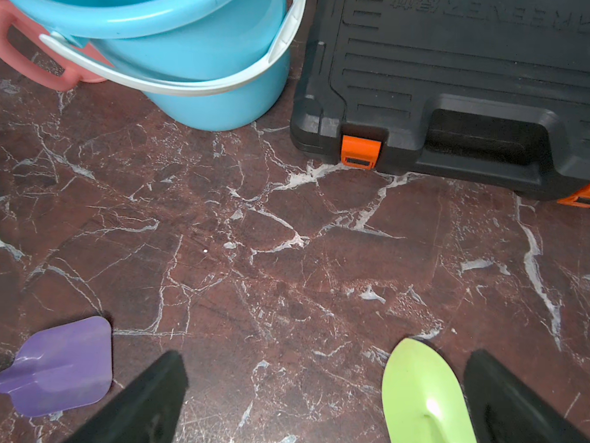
Which side of the black case at <488, 56> would you tap to send it toward the middle of the picture, right or left? Answer: right
If the blue bucket at <196, 45> is the target, which direction of camera turn would worsen the aim, right or left? Answer: right
Is nudging the green trowel at <425, 408> to the right in the camera frame the way to close the gap between it and the gripper? Answer: no
Which half of a non-mirrored copy of this photo contains the part of the black case at <488, 56>, right or left? Answer: right
